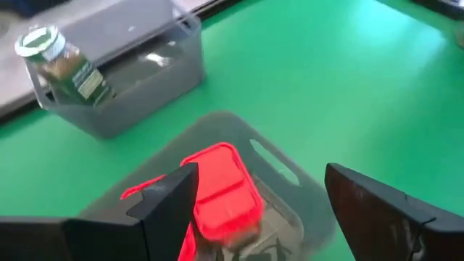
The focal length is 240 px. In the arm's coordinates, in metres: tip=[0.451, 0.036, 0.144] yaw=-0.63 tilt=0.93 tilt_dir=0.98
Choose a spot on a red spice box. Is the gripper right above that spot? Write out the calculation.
Red spice box: at (220, 192)
Spot straight below the gripper: (254, 208)
Gap right in the picture ≈ -0.023 m
Gap up in the picture ≈ 0.012 m
Picture right, in the arm's axes = (cos(yaw), sin(yaw)) = (cos(-0.63), sin(-0.63)) = (0.808, -0.589)
Picture up, in the arm's axes = (-sin(yaw), cos(yaw)) = (0.589, 0.808)
Move = gap right · picture right + gap up · picture up = -0.023 · (0.808, -0.589) + 0.012 · (0.589, 0.808) = (-0.012, 0.023) m
Goal = tip + move = (0.451, 0.036) + (-0.012, 0.023) = (0.439, 0.059) m
Length of the move = √((-0.012)² + 0.023²) = 0.026 m
Lined up (within 0.02 m)? 0.026 ≥ 0.02, so no
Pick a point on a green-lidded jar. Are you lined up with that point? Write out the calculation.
Green-lidded jar: at (62, 65)
Spot straight below the gripper: (254, 208)
Gap right in the picture ≈ -0.203 m
Gap up in the picture ≈ 0.160 m
Picture right, in the arm's axes = (cos(yaw), sin(yaw)) = (cos(-0.63), sin(-0.63)) = (0.808, -0.589)
Picture up, in the arm's axes = (-sin(yaw), cos(yaw)) = (0.589, 0.808)
Move = gap right · picture right + gap up · picture up = -0.203 · (0.808, -0.589) + 0.160 · (0.589, 0.808) = (-0.070, 0.249) m
Goal = tip + move = (0.451, 0.036) + (-0.070, 0.249) = (0.381, 0.285) m
Length of the move = √((-0.070)² + 0.249²) = 0.259 m
Lined up (within 0.02 m)? 0.259 ≥ 0.02, so no
